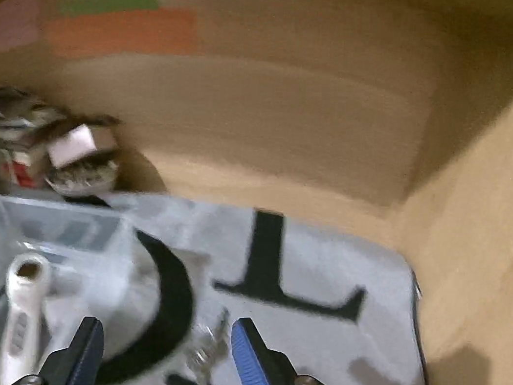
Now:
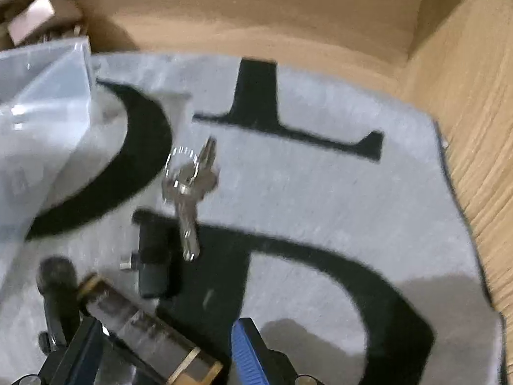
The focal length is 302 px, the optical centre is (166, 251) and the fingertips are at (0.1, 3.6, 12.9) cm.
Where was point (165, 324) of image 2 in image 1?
out of view
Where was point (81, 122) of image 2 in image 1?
[121, 277]
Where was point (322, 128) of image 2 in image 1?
[315, 292]
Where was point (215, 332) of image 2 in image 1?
out of view
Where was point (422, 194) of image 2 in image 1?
[390, 349]
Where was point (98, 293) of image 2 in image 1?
out of view
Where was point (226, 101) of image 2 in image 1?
[239, 267]
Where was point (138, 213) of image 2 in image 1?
[169, 377]
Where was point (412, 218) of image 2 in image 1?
[377, 373]
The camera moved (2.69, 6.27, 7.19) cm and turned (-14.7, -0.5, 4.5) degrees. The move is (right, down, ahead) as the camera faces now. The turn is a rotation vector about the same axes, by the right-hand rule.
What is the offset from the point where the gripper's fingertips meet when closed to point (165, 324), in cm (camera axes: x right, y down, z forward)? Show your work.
Match in image 1: out of view, so can't triangulate
Depth by eye ~ 13.3 cm
Right of the camera = (x - centre x) * depth / focal length = (165 - 166) * 13.3 / 302 = 0.0 cm
Down from the camera = (y - centre y) * depth / focal length = (324 - 251) * 13.3 / 302 = 3.2 cm
From the fingertips = (right, down, depth) - fingertips = (0.0, 3.2, 13.3) - (0.1, 3.6, 12.9) = (-0.1, -0.4, 0.4) cm
Would closing now pinch that exact spot? yes
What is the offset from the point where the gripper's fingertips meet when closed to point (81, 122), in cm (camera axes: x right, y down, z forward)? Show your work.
Match in image 1: (121, 277)
Lens distortion: too large to triangulate
Depth by eye ~ 22.9 cm
Right of the camera ~ -7.1 cm
Down from the camera ~ -10.8 cm
From the fingertips = (right, down, depth) - fingertips = (-7.1, -10.8, 22.9) - (0.1, 3.6, 12.9) = (-7.2, -14.4, 10.0) cm
Would closing now pinch that exact spot? no
